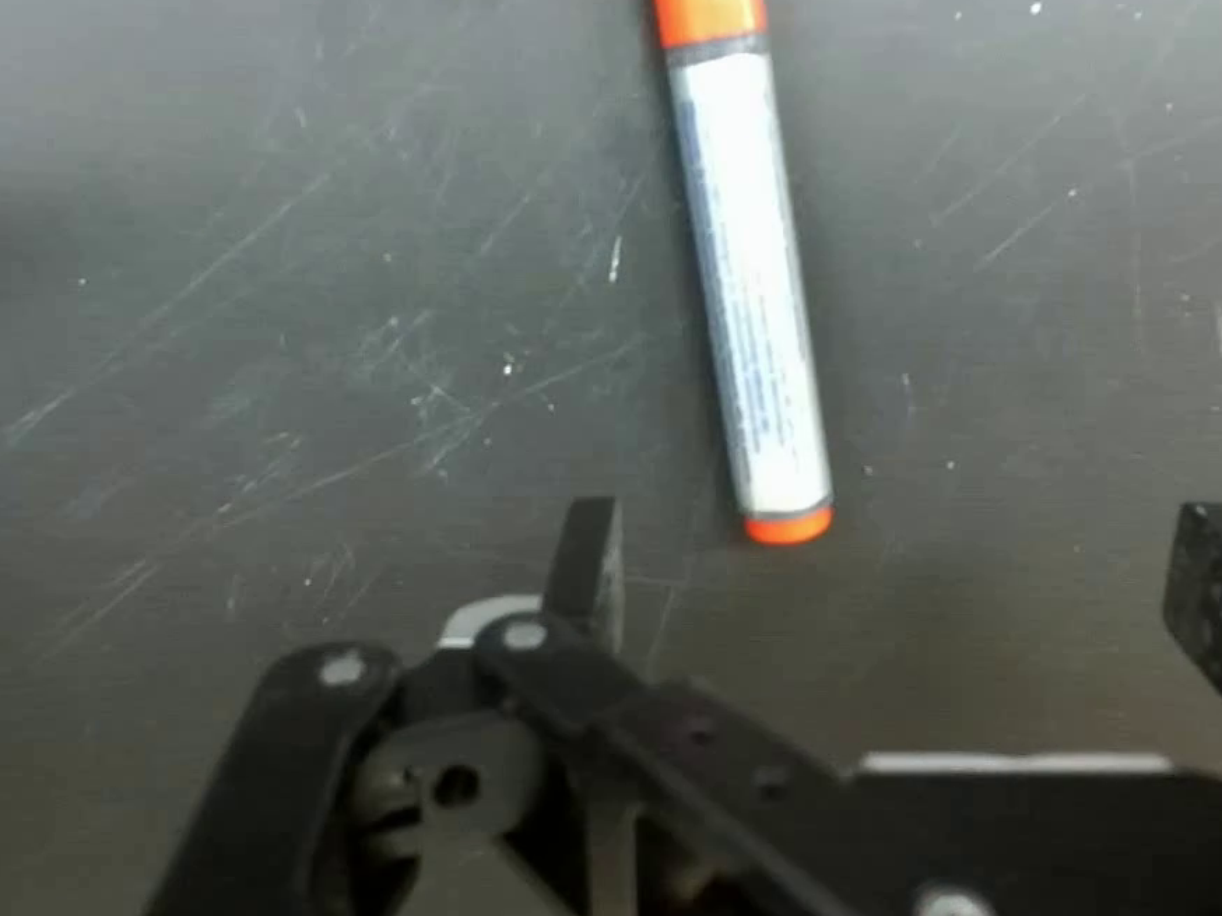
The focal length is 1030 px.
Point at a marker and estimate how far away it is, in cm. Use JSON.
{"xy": [750, 263], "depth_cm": 18.9}
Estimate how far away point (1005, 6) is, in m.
0.191
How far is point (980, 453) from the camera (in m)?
0.218
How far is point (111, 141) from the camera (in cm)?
18.0
